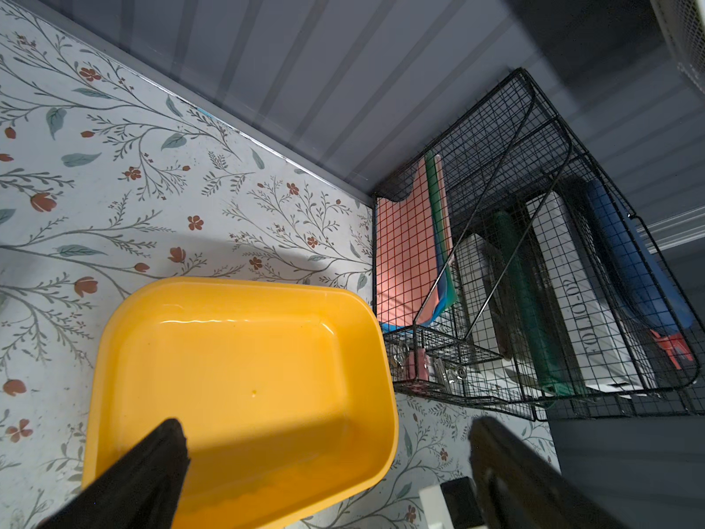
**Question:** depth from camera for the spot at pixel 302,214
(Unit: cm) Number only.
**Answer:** 39.9

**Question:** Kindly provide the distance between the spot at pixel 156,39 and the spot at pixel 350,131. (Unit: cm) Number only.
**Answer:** 26.1

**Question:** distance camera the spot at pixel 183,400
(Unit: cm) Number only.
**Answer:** 23.1

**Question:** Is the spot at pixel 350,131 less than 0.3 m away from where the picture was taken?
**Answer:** no

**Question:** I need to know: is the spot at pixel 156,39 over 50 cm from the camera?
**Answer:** no

